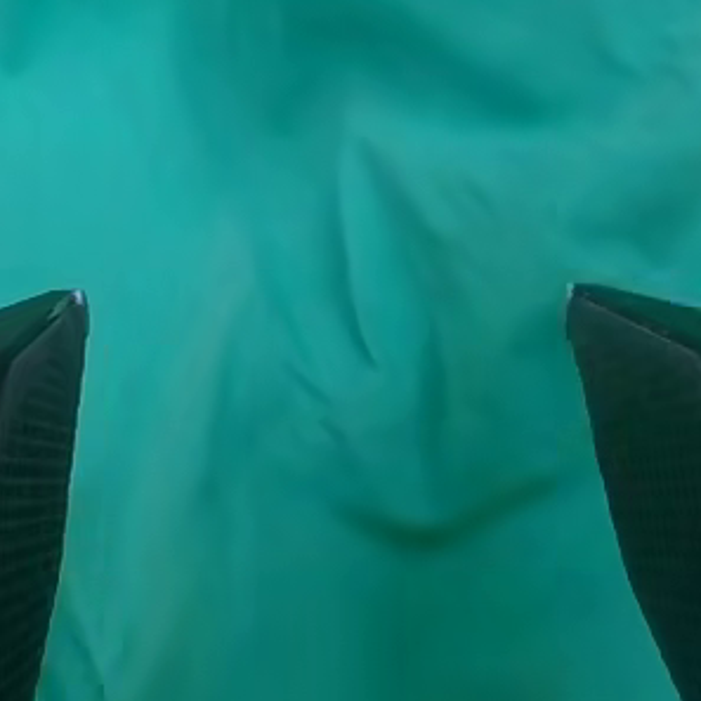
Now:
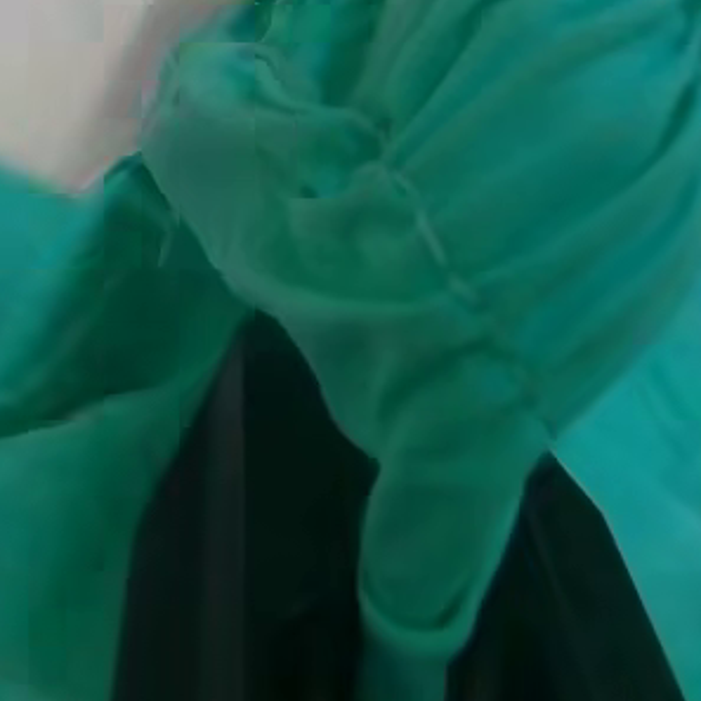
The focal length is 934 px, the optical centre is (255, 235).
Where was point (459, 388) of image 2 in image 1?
moved
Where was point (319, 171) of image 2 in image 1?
moved
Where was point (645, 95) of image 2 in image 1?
moved
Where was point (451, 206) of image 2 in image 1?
moved
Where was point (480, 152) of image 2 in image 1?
moved
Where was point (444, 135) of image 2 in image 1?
moved
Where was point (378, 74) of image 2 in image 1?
moved
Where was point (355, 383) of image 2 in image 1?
moved
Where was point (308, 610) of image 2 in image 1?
on the gripper
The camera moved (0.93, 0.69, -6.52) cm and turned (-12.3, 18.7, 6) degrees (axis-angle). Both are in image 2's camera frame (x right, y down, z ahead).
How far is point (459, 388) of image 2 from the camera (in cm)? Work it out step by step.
Same point in image 1: it moved, so can't triangulate
Estimated depth ≈ 6.0 cm
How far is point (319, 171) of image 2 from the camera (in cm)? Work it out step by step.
Same point in image 1: it moved, so can't triangulate
Estimated depth ≈ 6.8 cm
